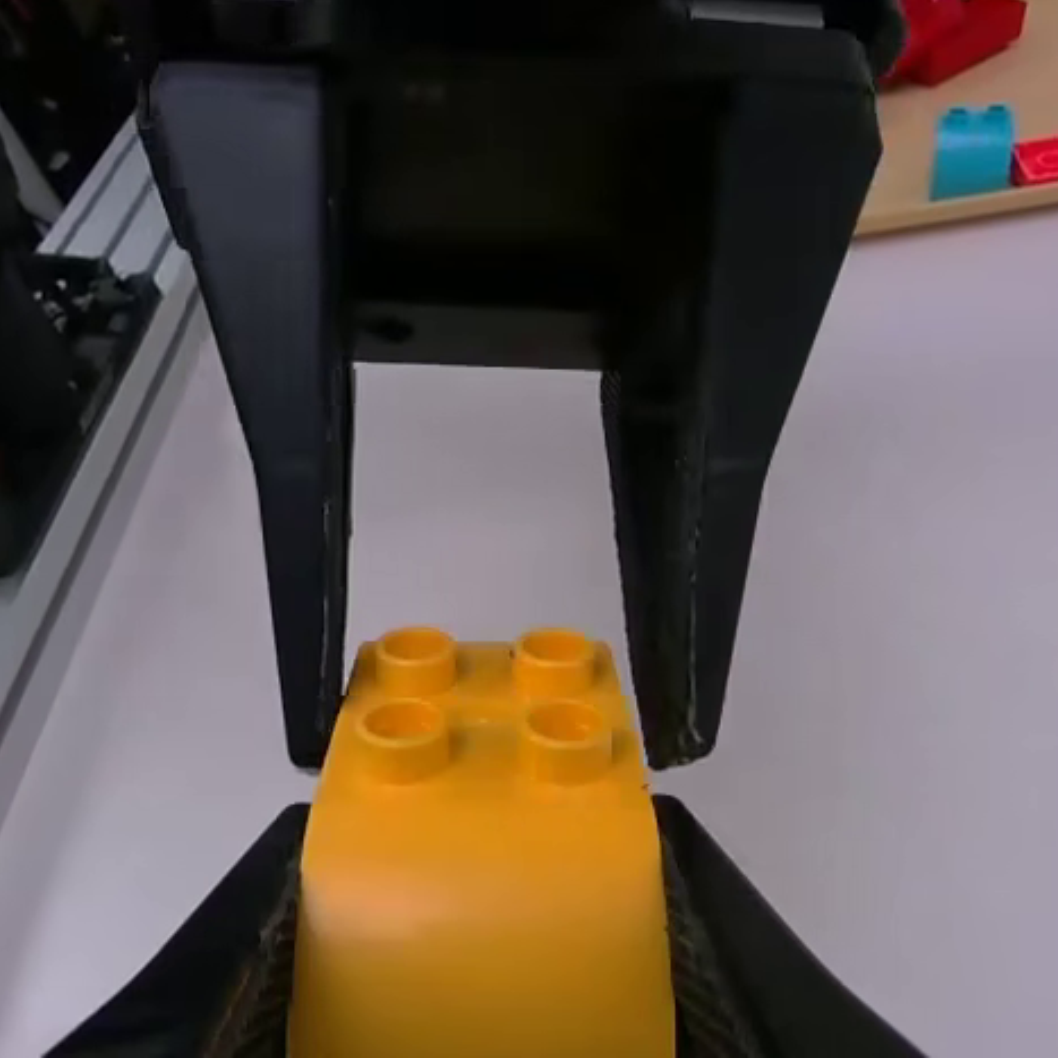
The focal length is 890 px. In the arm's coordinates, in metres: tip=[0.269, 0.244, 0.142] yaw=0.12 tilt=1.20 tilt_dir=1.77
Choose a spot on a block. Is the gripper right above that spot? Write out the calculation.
Block: at (977, 139)
Where the gripper would land: (485, 850)
Gap right in the picture ≈ 0.204 m
Gap up in the picture ≈ 0.366 m
Picture right, in the arm's axes = (cos(yaw), sin(yaw)) = (cos(0.12), sin(0.12)) = (0.993, 0.120)
Picture up, in the arm's axes = (-sin(yaw), cos(yaw)) = (-0.120, 0.993)
Move = gap right × picture right + gap up × picture up = 0.204 × (0.993, 0.120) + 0.366 × (-0.120, 0.993) = (0.159, 0.388) m
Target = tip + move = (0.269, 0.244) + (0.159, 0.388) = (0.428, 0.632) m
Length of the move = √(0.159² + 0.388²) = 0.419 m
Lined up (within 0.02 m)? 0.419 ≥ 0.02, so no
